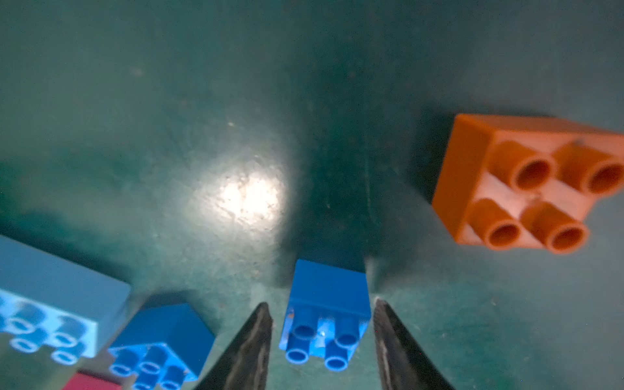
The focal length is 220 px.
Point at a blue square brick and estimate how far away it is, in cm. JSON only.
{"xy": [328, 312], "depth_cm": 8.2}
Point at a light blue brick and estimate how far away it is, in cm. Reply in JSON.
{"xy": [61, 302], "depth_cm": 9.5}
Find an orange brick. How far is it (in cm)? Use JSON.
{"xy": [527, 174], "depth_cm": 5.7}
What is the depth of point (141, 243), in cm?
10.4
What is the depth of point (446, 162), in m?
0.07
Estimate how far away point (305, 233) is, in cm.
9.4
